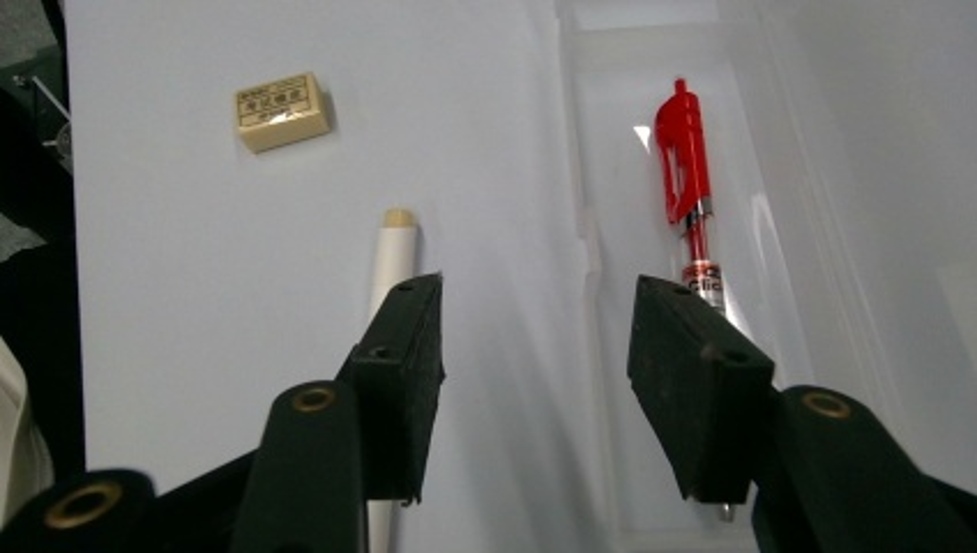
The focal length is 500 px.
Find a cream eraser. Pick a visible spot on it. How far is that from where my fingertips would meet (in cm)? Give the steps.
Where the fingertips would meet: pixel (527, 305), depth: about 11.2 cm
Cream eraser: pixel (279, 107), depth: about 19.0 cm
Forward = object depth - fingertip depth = 19.0 - 11.2 = 7.8 cm
Right of the fingertips: about -8.8 cm
Down from the fingertips: about -7.1 cm
Total distance = sqrt(forward^2 + right^2 + down^2) = sqrt(7.8^2 + (-8.8)^2 + (-7.1)^2) = 13.7 cm
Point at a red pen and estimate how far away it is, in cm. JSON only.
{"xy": [680, 139], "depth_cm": 17.4}
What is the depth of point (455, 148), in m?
0.19
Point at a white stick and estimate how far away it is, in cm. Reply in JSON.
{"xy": [397, 231], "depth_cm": 16.8}
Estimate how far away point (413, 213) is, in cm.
18.3
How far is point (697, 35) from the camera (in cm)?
20.4
